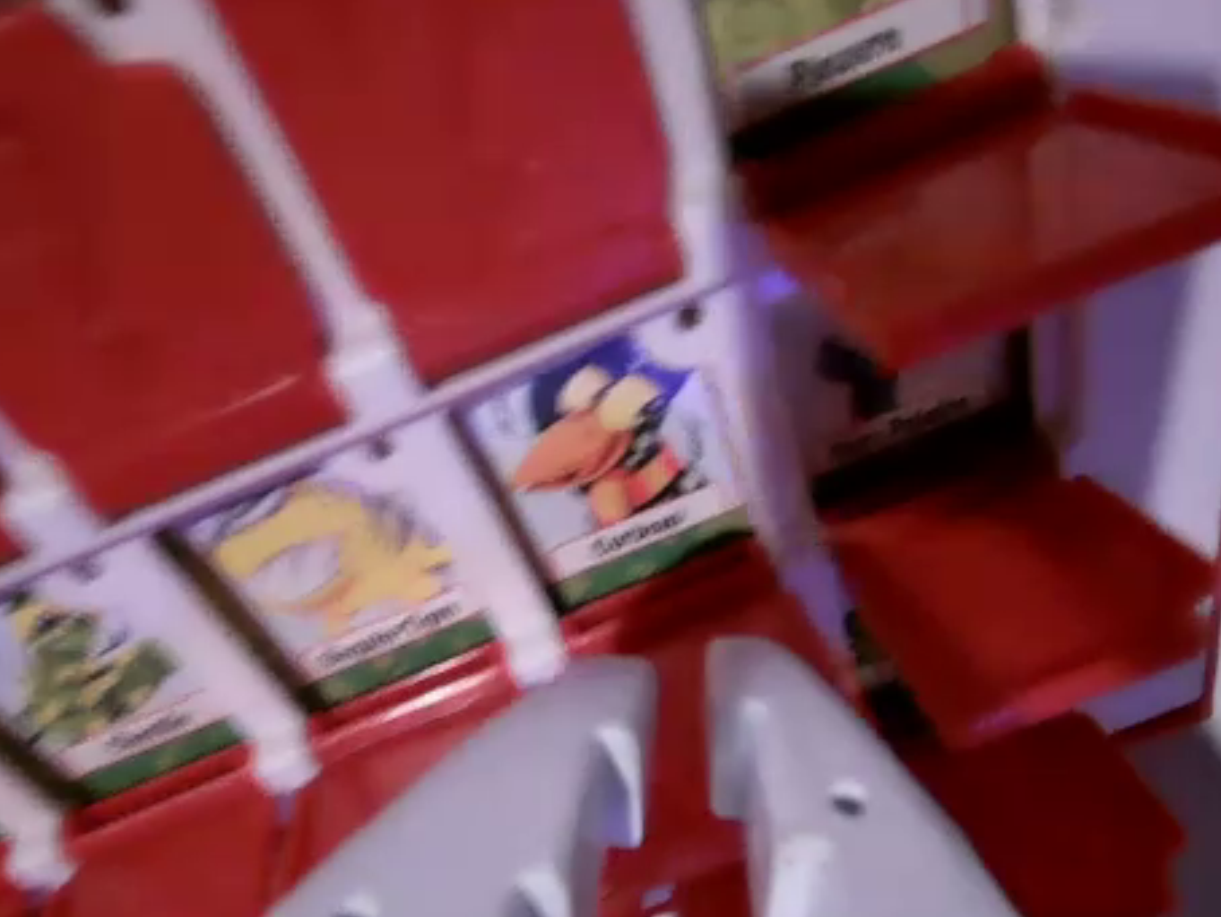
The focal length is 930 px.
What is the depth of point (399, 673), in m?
0.113
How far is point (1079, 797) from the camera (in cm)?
11.6
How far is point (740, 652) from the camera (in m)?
0.074
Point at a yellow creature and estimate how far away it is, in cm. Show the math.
Pixel: (334, 579)
Edges: (254, 519), (422, 603)
Apparent size = sqrt((422 - 254)^2 + (603 - 519)^2) = 188 px
Real size ≈ 2.0 cm
Depth = focal length * real size / apparent size = 930 * 2.0 / 188 = 9.9 cm
